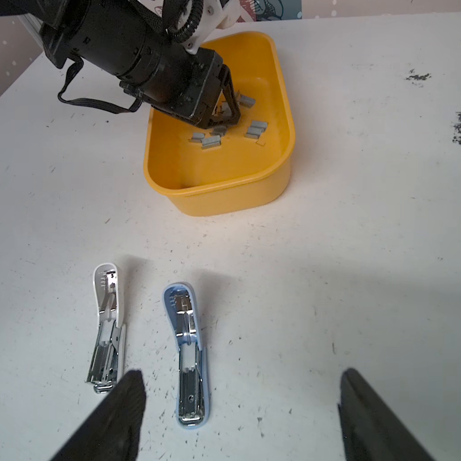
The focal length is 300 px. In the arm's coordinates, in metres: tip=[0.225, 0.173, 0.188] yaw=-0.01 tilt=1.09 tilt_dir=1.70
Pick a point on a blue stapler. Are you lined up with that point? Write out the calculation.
Blue stapler: pixel (187, 351)
Where the gripper would land if lowered vertically: (295, 411)
Gap right in the image ≈ -0.086 m
Gap up in the image ≈ 0.042 m
Image right, in the arm's axes = (cos(yaw), sin(yaw)) = (cos(-0.01), sin(-0.01)) = (1.000, -0.010)
Image up, in the arm's axes = (-sin(yaw), cos(yaw)) = (0.010, 1.000)
Move = gap right * image right + gap up * image up = -0.086 * (1.000, -0.010) + 0.042 * (0.010, 1.000) = (-0.086, 0.043) m
New position = tip + move = (0.225, 0.173) + (-0.086, 0.043) = (0.139, 0.216) m
Length of the move = sqrt((-0.086)^2 + 0.043^2) = 0.096 m
Lined up (within 0.02 m)? 0.096 >= 0.02, so no
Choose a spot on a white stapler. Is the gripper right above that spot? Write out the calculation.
White stapler: pixel (107, 333)
Where the gripper would land if lowered vertically: (295, 411)
Gap right in the image ≈ -0.171 m
Gap up in the image ≈ 0.061 m
Image right, in the arm's axes = (cos(yaw), sin(yaw)) = (cos(-0.01), sin(-0.01)) = (1.000, -0.010)
Image up, in the arm's axes = (-sin(yaw), cos(yaw)) = (0.010, 1.000)
Move = gap right * image right + gap up * image up = -0.171 * (1.000, -0.010) + 0.061 * (0.010, 1.000) = (-0.170, 0.063) m
New position = tip + move = (0.225, 0.173) + (-0.170, 0.063) = (0.055, 0.236) m
Length of the move = sqrt((-0.170)^2 + 0.063^2) = 0.181 m
Lined up (within 0.02 m)? 0.181 >= 0.02, so no
